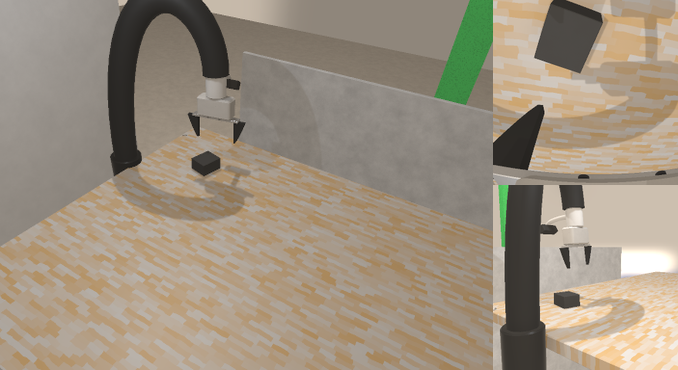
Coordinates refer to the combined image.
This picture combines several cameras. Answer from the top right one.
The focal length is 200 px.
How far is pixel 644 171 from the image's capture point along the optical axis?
0.442 meters

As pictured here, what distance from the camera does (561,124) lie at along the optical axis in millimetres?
334

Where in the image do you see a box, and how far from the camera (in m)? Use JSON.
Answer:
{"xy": [568, 34], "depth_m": 0.195}

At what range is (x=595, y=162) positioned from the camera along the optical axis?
0.410m

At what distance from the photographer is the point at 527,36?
0.234 metres

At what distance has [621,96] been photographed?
29.3cm

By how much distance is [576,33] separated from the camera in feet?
0.635

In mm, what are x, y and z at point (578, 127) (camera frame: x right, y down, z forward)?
(-12, 60, 337)

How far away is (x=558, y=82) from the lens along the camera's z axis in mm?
278

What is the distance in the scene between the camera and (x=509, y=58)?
25.5cm
